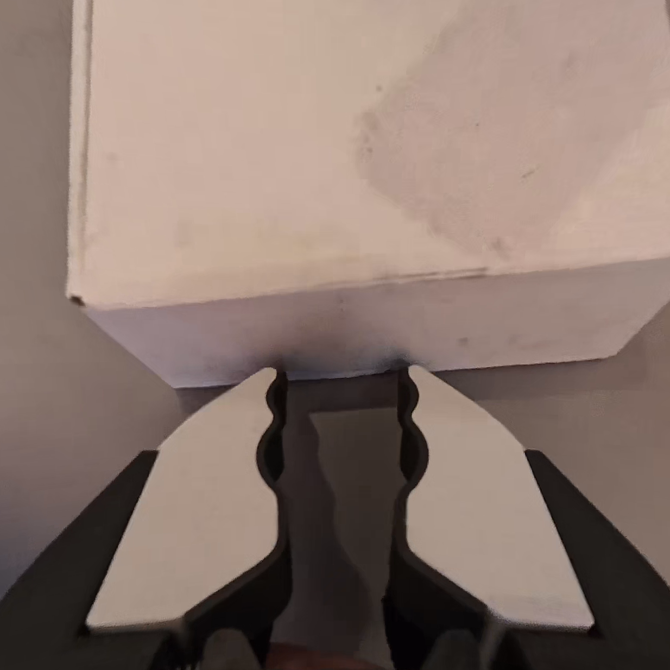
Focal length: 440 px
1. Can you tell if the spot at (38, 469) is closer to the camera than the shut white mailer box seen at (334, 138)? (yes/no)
No.
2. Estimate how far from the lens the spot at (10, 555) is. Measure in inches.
About 5.7 in from the camera.
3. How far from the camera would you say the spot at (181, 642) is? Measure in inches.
Roughly 2.2 in from the viewpoint.
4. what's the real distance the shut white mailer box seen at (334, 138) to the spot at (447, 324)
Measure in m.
Around 0.054 m, point to point.
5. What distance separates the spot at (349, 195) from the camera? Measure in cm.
It's 11.0 cm away.
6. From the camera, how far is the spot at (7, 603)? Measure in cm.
5.9 cm, roughly.
